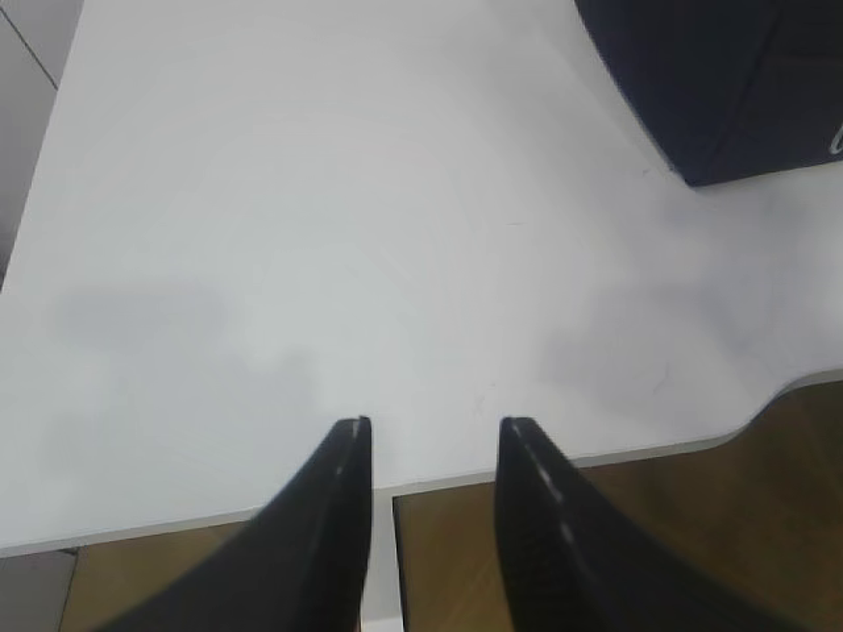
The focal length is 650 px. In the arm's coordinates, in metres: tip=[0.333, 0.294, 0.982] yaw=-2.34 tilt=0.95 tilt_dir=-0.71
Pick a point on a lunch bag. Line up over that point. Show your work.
Lunch bag: at (718, 79)
Spot straight below the gripper: (458, 609)
Offset right in the picture: about 0.124 m
Offset up in the picture: about 0.211 m
Picture right, in the arm's axes = (cos(yaw), sin(yaw)) = (cos(-2.34), sin(-2.34)) = (-0.696, -0.718)
Picture up, in the arm's axes = (-sin(yaw), cos(yaw)) = (0.718, -0.696)
Move = offset right * picture right + offset up * picture up = 0.124 * (-0.696, -0.718) + 0.211 * (0.718, -0.696) = (0.065, -0.236) m
Goal = tip + move = (0.333, 0.294) + (0.065, -0.236) = (0.398, 0.058) m
Length of the move = sqrt(0.065^2 + (-0.236)^2) = 0.245 m
Lined up already (within 0.02 m)? 0.245 >= 0.02, so no
